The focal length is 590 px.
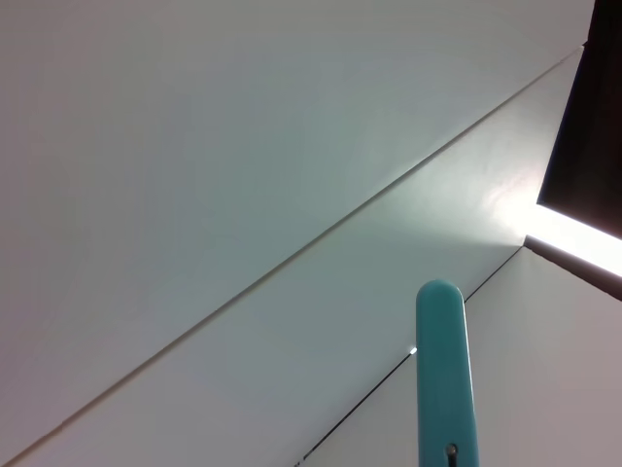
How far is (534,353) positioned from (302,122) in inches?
24.20

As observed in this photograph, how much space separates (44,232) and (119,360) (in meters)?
0.141

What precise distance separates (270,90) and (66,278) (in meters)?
0.182

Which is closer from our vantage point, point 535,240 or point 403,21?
point 403,21

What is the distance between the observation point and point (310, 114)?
17.79 inches

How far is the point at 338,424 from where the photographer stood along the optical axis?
2.810 feet

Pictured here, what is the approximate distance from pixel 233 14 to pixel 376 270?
0.384 meters

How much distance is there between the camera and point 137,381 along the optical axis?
47.4 centimetres

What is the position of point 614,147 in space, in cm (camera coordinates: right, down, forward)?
(139.1, -39.7, 268.3)

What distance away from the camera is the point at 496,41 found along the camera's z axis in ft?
2.019

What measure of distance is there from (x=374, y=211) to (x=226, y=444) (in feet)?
0.971

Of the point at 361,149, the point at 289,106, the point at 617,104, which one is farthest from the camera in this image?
the point at 617,104

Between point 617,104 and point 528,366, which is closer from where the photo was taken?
point 528,366

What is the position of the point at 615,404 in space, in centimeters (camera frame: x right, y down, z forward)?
(42.2, 22.9, 81.0)

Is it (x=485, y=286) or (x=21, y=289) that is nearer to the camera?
(x=21, y=289)

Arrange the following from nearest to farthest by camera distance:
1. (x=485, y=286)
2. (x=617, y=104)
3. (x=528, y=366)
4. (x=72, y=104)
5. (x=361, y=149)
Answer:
(x=72, y=104)
(x=361, y=149)
(x=528, y=366)
(x=485, y=286)
(x=617, y=104)

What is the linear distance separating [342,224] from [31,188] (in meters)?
0.307

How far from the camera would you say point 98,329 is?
0.412 meters

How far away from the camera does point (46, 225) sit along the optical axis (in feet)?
1.117

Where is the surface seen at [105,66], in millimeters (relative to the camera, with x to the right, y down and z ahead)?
(-106, -90, 317)

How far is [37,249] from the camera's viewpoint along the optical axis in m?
0.345

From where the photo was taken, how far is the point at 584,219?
296.0cm

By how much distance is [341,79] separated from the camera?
1.501 ft
